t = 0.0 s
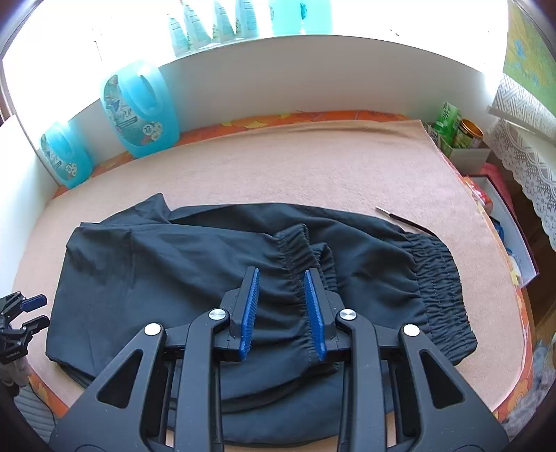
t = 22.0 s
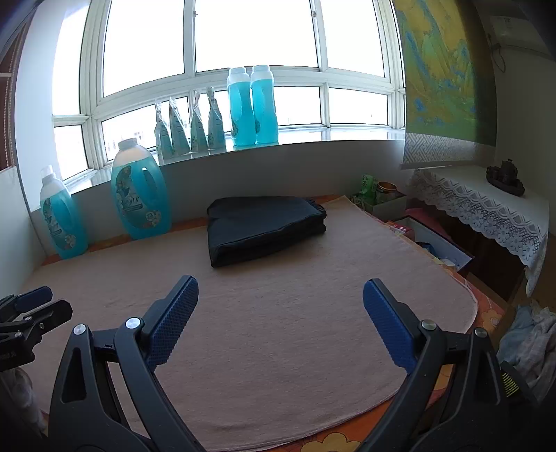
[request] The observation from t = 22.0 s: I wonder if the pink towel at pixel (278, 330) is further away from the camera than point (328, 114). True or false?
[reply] false
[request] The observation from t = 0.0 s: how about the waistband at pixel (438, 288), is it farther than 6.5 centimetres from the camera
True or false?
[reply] true
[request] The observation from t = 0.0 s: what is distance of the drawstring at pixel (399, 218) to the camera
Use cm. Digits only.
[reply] 24.0
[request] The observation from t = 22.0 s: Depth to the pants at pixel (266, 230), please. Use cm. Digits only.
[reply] 42.7
